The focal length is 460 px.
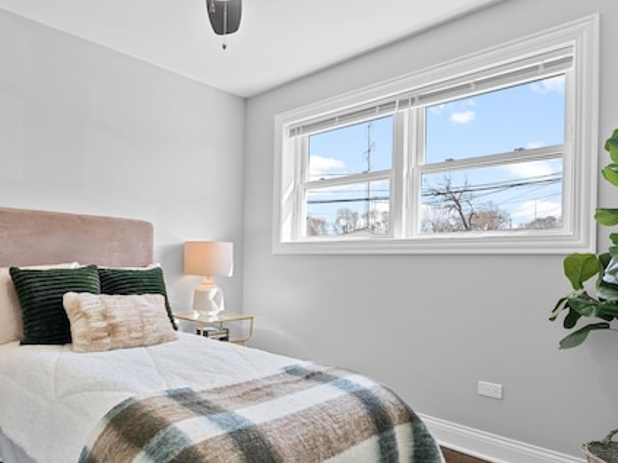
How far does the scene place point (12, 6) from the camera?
269 centimetres

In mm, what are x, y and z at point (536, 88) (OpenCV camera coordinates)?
(1317, -837, 2910)

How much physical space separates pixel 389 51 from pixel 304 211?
4.71 feet

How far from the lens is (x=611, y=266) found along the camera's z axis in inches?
79.9

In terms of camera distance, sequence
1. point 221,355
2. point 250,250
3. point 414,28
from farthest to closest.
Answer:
point 250,250, point 414,28, point 221,355

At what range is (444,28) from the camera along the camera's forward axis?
3.12 meters

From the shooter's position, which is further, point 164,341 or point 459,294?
point 459,294

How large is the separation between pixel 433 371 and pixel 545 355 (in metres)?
0.67

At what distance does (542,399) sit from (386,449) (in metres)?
1.37

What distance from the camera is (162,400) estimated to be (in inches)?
58.3

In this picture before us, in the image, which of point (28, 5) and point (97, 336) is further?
point (28, 5)

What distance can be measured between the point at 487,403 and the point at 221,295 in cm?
202

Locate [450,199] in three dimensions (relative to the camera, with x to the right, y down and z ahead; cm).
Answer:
(93, -21, 320)

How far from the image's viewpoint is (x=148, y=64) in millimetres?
3528

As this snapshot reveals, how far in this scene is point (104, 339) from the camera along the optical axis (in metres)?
2.21

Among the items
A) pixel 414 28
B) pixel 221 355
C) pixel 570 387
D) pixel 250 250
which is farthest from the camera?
pixel 250 250

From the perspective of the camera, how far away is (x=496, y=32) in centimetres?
292

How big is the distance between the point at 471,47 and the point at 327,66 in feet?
3.64

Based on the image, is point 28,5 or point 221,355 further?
point 28,5

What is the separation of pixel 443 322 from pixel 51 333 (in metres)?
2.34

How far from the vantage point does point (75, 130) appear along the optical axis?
3.06 metres

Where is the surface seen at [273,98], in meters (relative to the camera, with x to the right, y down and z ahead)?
(-0.33, -1.20, 4.15)

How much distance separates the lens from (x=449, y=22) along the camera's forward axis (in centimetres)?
310
